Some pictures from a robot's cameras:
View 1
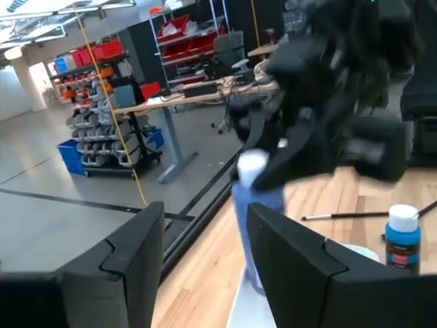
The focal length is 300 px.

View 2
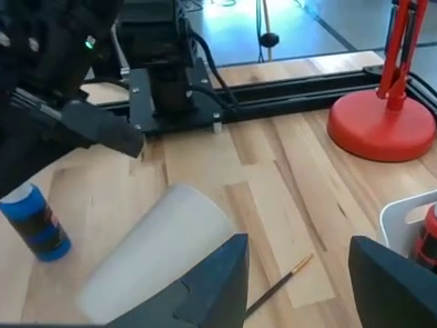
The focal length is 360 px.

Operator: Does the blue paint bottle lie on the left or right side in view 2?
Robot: left
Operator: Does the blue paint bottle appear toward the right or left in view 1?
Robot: right
